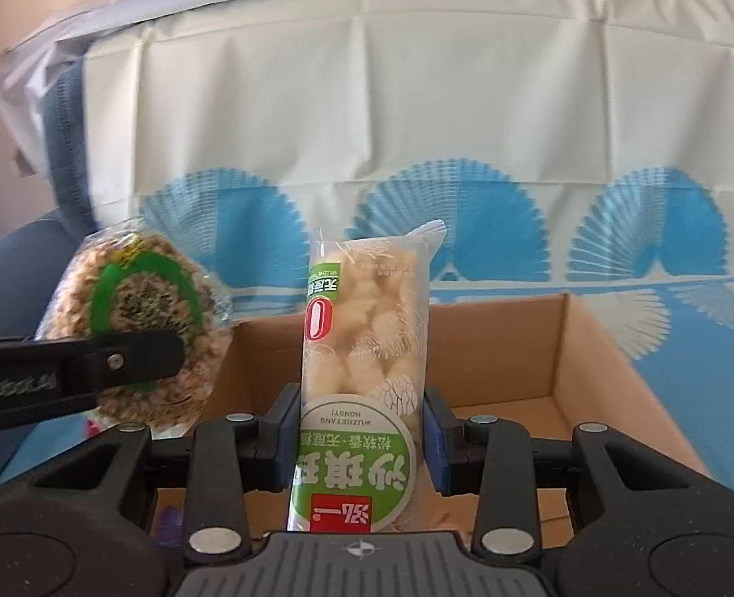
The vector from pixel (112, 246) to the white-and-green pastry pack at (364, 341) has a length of 0.104 meters.
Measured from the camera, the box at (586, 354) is 0.341 meters away.
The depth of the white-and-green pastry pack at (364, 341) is 0.132 meters.
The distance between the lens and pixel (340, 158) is 0.585 meters.
